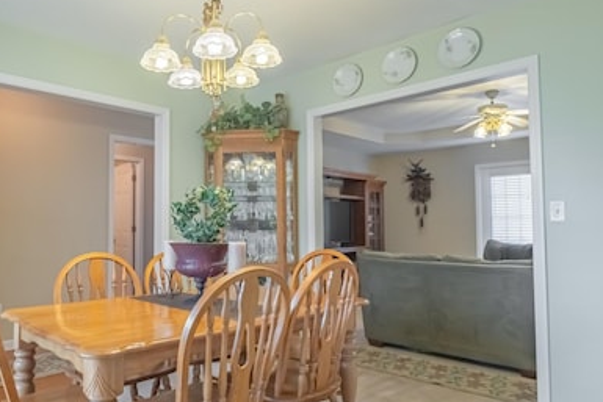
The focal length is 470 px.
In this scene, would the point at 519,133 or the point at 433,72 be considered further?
the point at 519,133

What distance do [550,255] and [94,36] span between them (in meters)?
3.15

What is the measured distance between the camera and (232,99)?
4.25m

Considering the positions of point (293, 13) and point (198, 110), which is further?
point (198, 110)

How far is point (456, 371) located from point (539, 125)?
190cm

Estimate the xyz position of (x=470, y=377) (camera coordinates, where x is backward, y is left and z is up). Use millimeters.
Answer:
(-3622, -1182, -1283)

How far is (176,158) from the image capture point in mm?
3823

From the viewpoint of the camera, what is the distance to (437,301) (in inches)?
160

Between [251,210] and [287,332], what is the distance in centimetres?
248

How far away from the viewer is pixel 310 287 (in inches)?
68.6

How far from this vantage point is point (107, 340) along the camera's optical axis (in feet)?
4.80

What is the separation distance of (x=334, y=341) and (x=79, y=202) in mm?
3423

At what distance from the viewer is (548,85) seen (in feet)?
9.66

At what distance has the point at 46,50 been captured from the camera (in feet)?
9.79

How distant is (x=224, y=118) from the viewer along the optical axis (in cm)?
401

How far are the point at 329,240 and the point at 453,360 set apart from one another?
3.24m

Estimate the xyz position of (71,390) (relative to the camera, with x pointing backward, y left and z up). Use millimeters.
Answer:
(-1769, 938, -773)

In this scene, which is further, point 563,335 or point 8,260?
point 8,260

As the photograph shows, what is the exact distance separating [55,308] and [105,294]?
59 centimetres

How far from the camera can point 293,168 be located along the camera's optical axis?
4.03m

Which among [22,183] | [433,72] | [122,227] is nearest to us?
[433,72]

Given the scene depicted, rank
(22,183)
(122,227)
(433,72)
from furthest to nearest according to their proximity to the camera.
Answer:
(122,227) > (22,183) > (433,72)

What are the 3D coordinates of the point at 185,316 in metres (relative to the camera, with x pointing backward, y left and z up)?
(-1.93, 0.50, -0.49)
